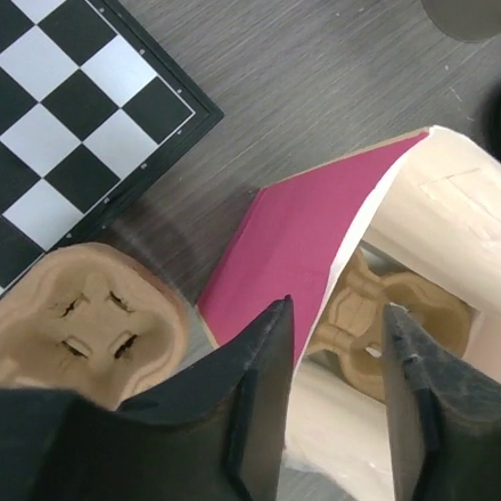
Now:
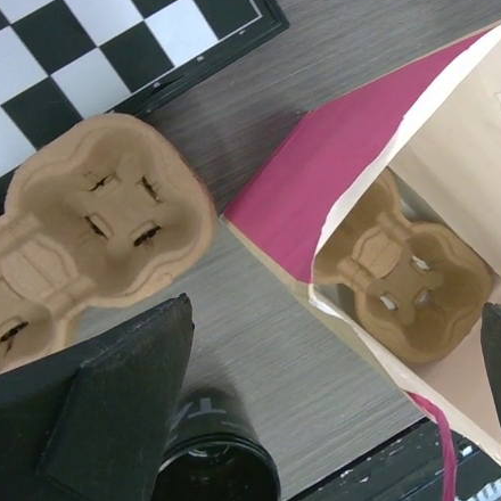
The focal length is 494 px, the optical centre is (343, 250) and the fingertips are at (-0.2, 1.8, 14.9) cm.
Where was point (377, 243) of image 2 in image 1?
[350, 304]
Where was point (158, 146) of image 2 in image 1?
[117, 268]
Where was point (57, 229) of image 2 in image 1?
[35, 365]
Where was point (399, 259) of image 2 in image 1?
[375, 313]
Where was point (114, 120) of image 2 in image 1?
[68, 255]
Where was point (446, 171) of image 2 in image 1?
[398, 236]
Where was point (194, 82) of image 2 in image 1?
[142, 189]
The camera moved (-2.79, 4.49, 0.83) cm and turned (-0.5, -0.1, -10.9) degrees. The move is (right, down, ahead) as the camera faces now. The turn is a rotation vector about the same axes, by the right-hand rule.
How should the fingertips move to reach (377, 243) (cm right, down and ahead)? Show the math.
Match in image 1: (350, 304)
Lens distortion: small
Corrected for the turn = (350, 304) rotated by (0.5, 0.1, 10.9) degrees = (341, 300)
Disparity in y = 300 − 243 = 57 px
Pixels from centre = 300 − 250 = 50 px
Depth = (focal length × move down − pixels from centre × move ahead) ÷ disparity = (494 × 4.49 − 50 × 0.83) ÷ 57 = (2218.06 − 41.5) ÷ 57 = 2176.56 ÷ 57 = 38.2 cm
Right of the camera = (x − centre x) × depth ÷ focal length = (377 − 343) × 38.2 ÷ 494 = 2.6 cm
Down from the camera = (y − centre y) × depth ÷ focal length = (243 − 250) × 38.2 ÷ 494 = -0.5 cm
Offset = (right, down, depth) − fingertips = (2.6, -0.5, 38.2) − (-0.2, 1.8, 14.9) = (2.8, -2.3, 23.3) cm
Is that point where the fingertips would close? no
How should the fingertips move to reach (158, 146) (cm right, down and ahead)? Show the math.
Match in image 1: (117, 268)
Lens distortion: small
Corrected for the turn = (117, 268) rotated by (0.5, 0.1, 10.9) degrees = (119, 221)
Disparity in y = 221 − 146 = 75 px
Pixels from centre = 221 − 250 = -29 px
Depth = (focal length × move down − pixels from centre × move ahead) ÷ disparity = (494 × 4.49 − (-29) × 0.83) ÷ 75 = (2218.06 − (-24.07)) ÷ 75 = 2242.13 ÷ 75 = 29.9 cm
Right of the camera = (x − centre x) × depth ÷ focal length = (158 − 343) × 29.9 ÷ 494 = -11.2 cm
Down from the camera = (y − centre y) × depth ÷ focal length = (146 − 250) × 29.9 ÷ 494 = -6.3 cm
Offset = (right, down, depth) − fingertips = (-11.2, -6.3, 29.9) − (-0.2, 1.8, 14.9) = (-11.0, -8.1, 15.0) cm
Is that point where the fingertips would close? no
